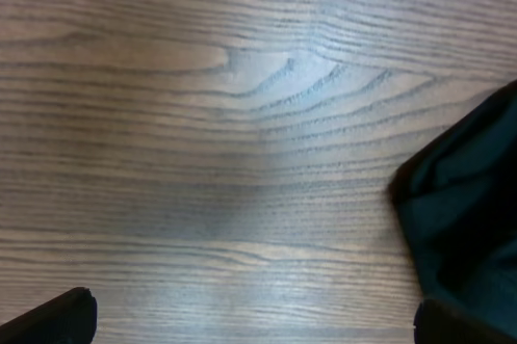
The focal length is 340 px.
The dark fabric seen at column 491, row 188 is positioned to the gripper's right.
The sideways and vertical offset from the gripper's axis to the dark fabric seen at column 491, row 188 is 0.159 m right and 0.028 m down.
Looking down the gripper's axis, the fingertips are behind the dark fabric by 0.133 m.
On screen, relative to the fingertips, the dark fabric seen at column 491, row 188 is higher.
